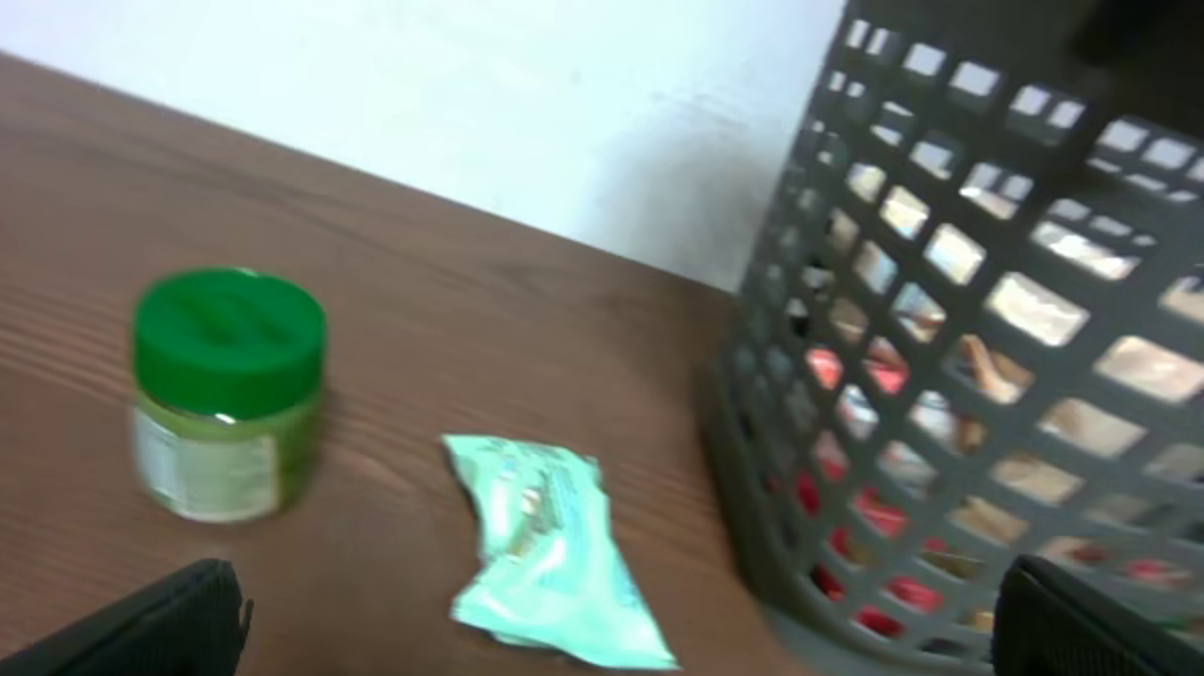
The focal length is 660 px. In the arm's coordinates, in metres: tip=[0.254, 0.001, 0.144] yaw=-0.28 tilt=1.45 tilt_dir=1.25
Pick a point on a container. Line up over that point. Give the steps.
Container: pixel (961, 346)
Where the gripper would land: below the picture
Offset right in the picture ~ 0.129 m
Offset up in the picture ~ 0.116 m
Picture right, in the arm's axes = (cos(yaw), sin(yaw)) = (cos(-0.28), sin(-0.28)) = (0.961, -0.276)
Picture up, in the arm's axes = (-sin(yaw), cos(yaw)) = (0.276, 0.961)
Move = offset right * picture right + offset up * picture up = 0.129 * (0.961, -0.276) + 0.116 * (0.276, 0.961) = (0.156, 0.076) m
New position = tip + move = (0.254, 0.001) + (0.156, 0.076) = (0.410, 0.077) m
Distance to move = sqrt(0.156**2 + 0.076**2) = 0.174 m
Lined up to begin with (within 0.02 m)? 0.174 >= 0.02, so no
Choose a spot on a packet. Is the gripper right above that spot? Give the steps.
Packet: pixel (555, 559)
Where the gripper would land: below the picture
Offset right in the picture ~ 0.033 m
Offset up in the picture ~ 0.104 m
Picture right, in the arm's axes = (cos(yaw), sin(yaw)) = (cos(-0.28), sin(-0.28)) = (0.961, -0.276)
Picture up, in the arm's axes = (-sin(yaw), cos(yaw)) = (0.276, 0.961)
Move = offset right * picture right + offset up * picture up = 0.033 * (0.961, -0.276) + 0.104 * (0.276, 0.961) = (0.060, 0.091) m
New position = tip + move = (0.254, 0.001) + (0.060, 0.091) = (0.314, 0.092) m
Distance to move = sqrt(0.060**2 + 0.091**2) = 0.109 m
Lined up (within 0.02 m)? 0.109 >= 0.02, so no
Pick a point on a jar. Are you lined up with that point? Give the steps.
Jar: pixel (226, 396)
Where the gripper would land: below the picture
Offset right in the picture ~ -0.093 m
Offset up in the picture ~ 0.121 m
Picture right, in the arm's axes = (cos(yaw), sin(yaw)) = (cos(-0.28), sin(-0.28)) = (0.961, -0.276)
Picture up, in the arm's axes = (-sin(yaw), cos(yaw)) = (0.276, 0.961)
Move = offset right * picture right + offset up * picture up = -0.093 * (0.961, -0.276) + 0.121 * (0.276, 0.961) = (-0.056, 0.142) m
New position = tip + move = (0.254, 0.001) + (-0.056, 0.142) = (0.198, 0.143) m
Distance to move = sqrt((-0.056)**2 + 0.142**2) = 0.153 m
Lined up (within 0.02 m)? 0.153 >= 0.02, so no
